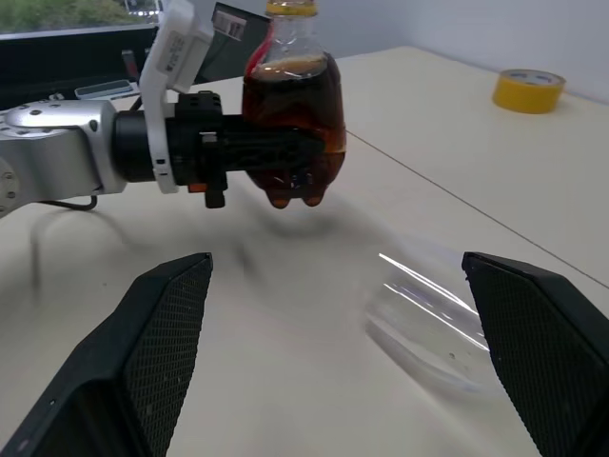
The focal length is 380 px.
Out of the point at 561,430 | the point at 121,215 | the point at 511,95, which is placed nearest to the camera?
the point at 561,430

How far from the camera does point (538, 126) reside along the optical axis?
1.646 ft

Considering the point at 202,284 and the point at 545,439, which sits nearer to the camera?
the point at 545,439

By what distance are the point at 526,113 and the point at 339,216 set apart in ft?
1.232

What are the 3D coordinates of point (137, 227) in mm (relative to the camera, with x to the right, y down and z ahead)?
(-150, -1, 339)

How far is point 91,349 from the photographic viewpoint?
6.0cm

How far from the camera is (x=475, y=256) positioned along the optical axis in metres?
0.098

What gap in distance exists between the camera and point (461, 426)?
20.0 centimetres

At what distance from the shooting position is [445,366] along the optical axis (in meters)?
0.227

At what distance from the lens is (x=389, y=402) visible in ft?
0.694

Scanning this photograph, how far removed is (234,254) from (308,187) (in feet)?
0.272

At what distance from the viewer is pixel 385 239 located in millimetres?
319

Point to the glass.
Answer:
(428, 305)

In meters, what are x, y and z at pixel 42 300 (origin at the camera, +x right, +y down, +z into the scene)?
(-0.192, 0.054, 0.273)

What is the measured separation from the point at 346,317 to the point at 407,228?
0.114m

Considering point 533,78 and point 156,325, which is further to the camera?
point 533,78

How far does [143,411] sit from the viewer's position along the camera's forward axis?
0.062 meters

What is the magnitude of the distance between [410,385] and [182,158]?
199 millimetres
